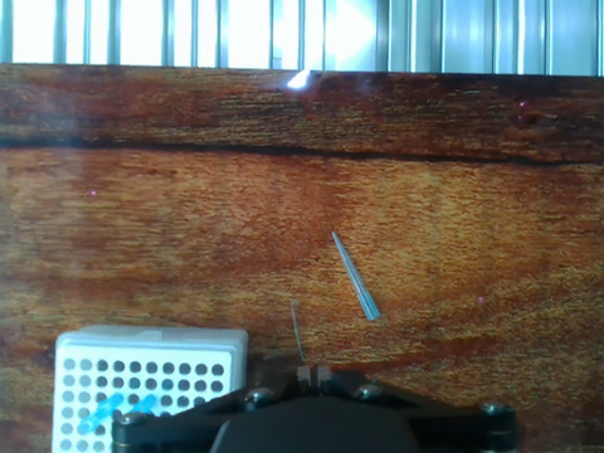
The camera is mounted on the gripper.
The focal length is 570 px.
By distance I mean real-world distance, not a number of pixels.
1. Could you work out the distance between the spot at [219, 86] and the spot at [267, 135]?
approx. 5.0 centimetres
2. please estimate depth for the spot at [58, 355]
approx. 37.1 centimetres
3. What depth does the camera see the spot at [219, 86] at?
approx. 42.3 centimetres
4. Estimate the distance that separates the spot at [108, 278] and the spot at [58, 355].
approx. 7.2 centimetres
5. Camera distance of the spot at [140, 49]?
approx. 42.4 centimetres
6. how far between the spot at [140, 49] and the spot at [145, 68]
approx. 1.4 centimetres
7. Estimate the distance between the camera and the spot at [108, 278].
approx. 42.7 centimetres
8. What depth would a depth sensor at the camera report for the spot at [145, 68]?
approx. 42.4 centimetres
